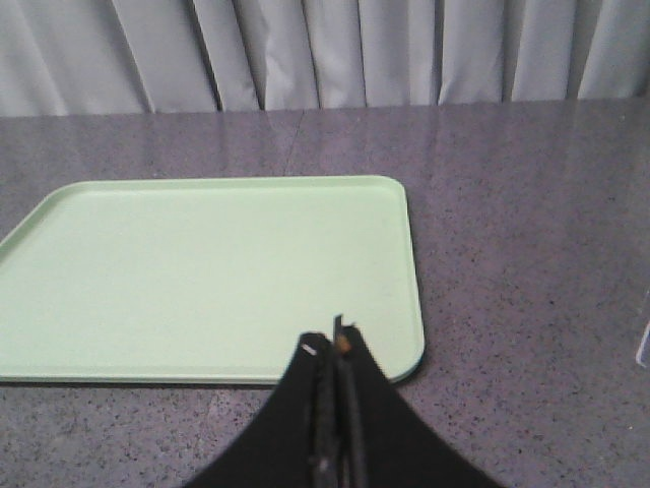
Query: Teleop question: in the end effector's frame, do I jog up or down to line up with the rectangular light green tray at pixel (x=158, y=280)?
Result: Down.
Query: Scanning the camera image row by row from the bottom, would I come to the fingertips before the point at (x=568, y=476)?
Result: No.
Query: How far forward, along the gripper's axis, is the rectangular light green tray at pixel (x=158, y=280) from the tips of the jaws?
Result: Approximately 10.8 inches.
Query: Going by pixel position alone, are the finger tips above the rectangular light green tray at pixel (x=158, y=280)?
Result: No.
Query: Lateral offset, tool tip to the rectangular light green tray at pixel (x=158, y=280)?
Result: 5.5 inches to the left.
